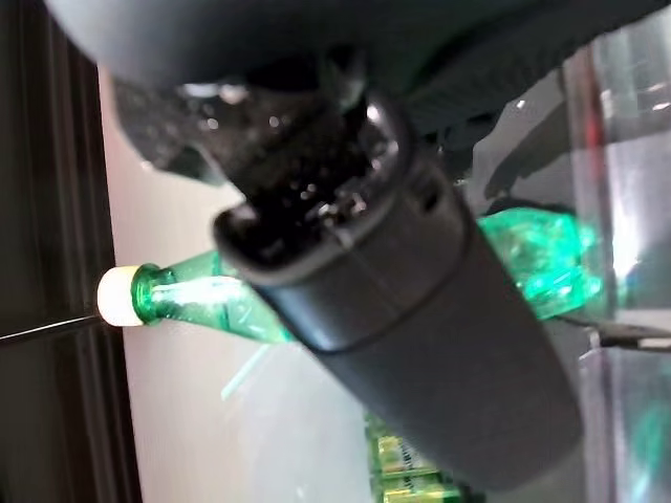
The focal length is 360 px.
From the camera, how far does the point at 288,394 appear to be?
1.425 ft

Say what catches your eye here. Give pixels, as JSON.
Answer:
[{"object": "bottle", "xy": [211, 299]}]
